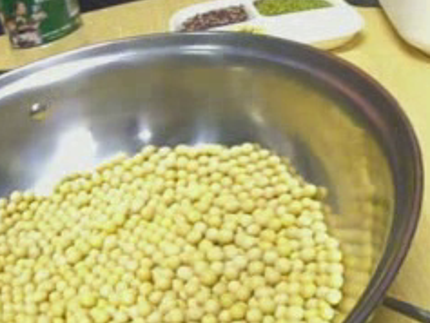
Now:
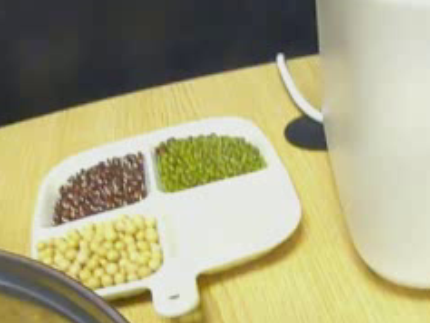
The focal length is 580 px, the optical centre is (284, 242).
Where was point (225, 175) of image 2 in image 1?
[306, 9]
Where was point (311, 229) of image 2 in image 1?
[368, 35]
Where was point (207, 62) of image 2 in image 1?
out of view
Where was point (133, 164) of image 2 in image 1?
[236, 9]
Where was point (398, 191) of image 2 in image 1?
out of view
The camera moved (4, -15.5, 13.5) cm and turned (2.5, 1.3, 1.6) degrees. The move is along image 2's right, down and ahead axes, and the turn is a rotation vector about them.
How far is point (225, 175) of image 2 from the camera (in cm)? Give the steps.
Match in image 1: (306, 9)
Lens distortion: too large to triangulate
Depth: about 34.1 cm
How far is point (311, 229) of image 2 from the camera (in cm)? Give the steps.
Match in image 1: (368, 35)
Lens distortion: too large to triangulate
Depth: about 31.1 cm
